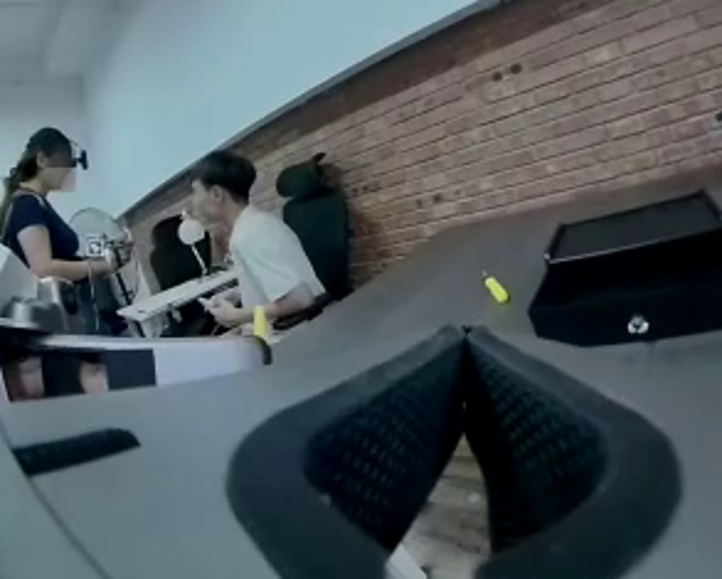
What is the depth value of pixel (511, 124)?
1.028 metres
Tell me the distance from the camera to pixel (378, 262).
1.674 metres
Is pixel (181, 186) farther from the camera than pixel (592, 166), or is it the other way around?
pixel (181, 186)
So how far away from us is pixel (452, 62) in this picture?
1.055 metres
